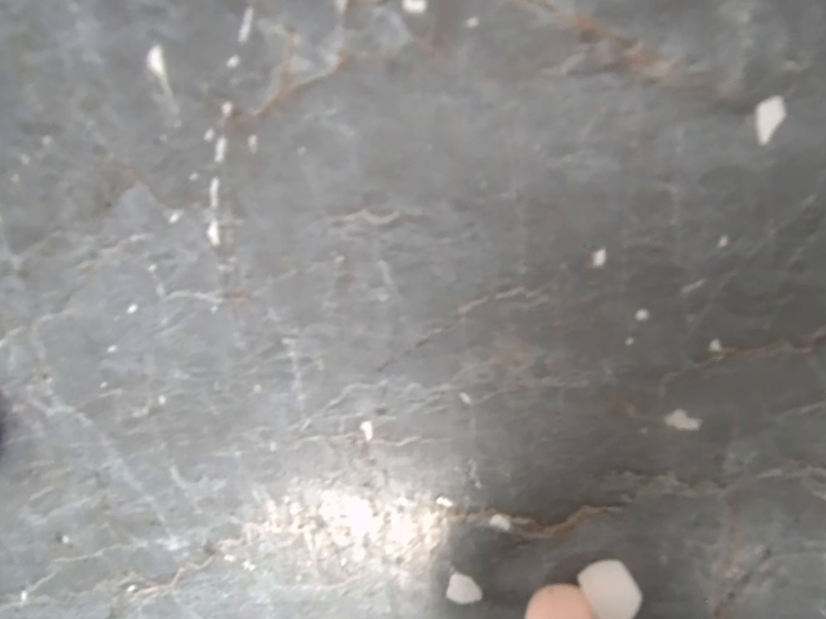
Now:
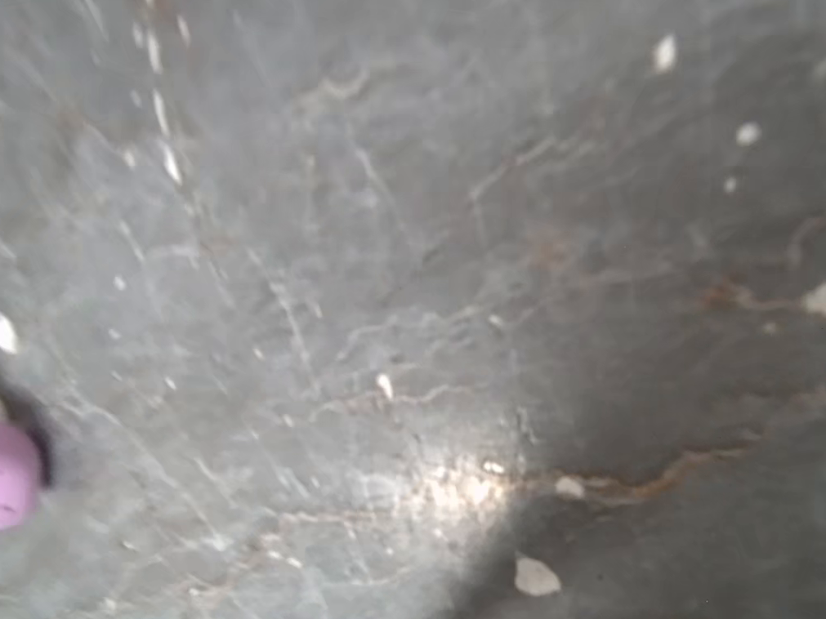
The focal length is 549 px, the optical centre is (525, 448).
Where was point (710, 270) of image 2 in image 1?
[612, 390]
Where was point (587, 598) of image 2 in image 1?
[500, 607]
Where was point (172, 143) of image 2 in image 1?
[219, 216]
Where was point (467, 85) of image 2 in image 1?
[470, 241]
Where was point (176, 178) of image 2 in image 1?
[215, 242]
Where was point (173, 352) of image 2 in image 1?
[172, 374]
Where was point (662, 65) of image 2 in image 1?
[597, 263]
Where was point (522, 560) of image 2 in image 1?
[455, 575]
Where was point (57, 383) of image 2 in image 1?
[29, 380]
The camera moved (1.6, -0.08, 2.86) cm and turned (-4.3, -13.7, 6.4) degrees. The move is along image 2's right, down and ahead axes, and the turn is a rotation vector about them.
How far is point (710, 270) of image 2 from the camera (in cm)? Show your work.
In image 1: (612, 390)
Lens distortion: small, but non-square pixels can throw off triangulation
Estimated depth ≈ 6.5 cm
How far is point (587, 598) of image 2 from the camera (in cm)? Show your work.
In image 1: (500, 607)
Lens distortion: small, but non-square pixels can throw off triangulation
Estimated depth ≈ 8.8 cm
